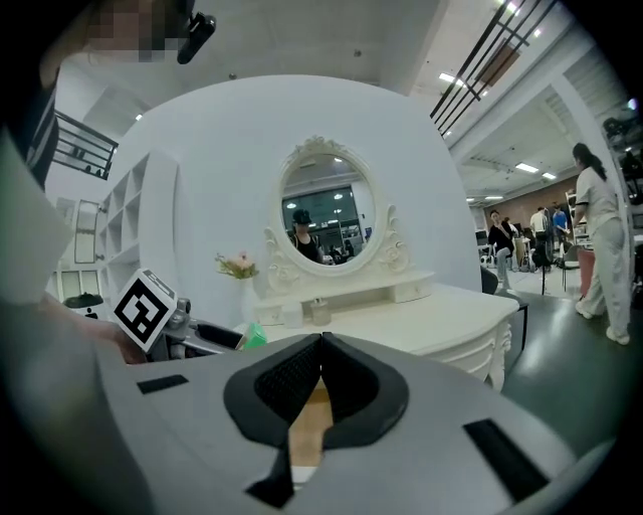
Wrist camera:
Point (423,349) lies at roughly 25.0 centimeters from the camera.
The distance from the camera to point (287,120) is 70.7 centimeters.
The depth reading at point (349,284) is 64.4 centimeters.
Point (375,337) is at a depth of 34.9 centimeters.
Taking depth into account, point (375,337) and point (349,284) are 30.9 centimeters apart.
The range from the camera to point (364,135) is 68.4 centimeters.
